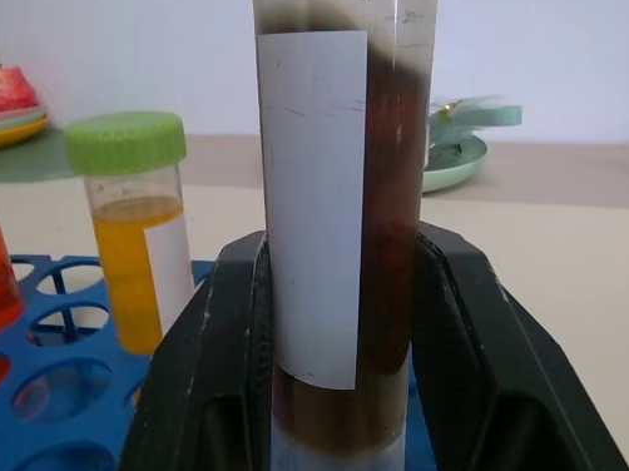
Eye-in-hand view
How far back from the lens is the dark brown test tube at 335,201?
~73mm
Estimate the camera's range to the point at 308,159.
~72mm
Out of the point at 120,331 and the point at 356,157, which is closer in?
the point at 356,157
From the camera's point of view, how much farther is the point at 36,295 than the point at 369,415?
~102mm
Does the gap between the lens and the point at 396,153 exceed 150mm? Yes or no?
no
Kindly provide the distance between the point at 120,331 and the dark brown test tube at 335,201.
~117mm
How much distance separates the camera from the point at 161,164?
~143mm
